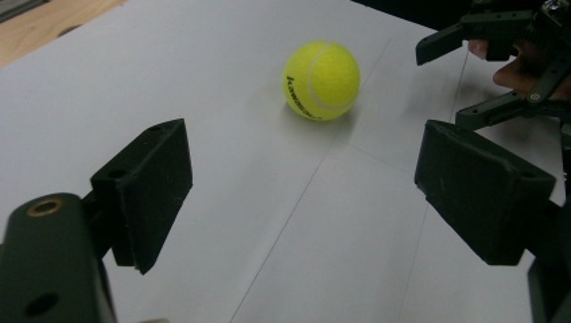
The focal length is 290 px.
the ball aperture needed	2.5 inches
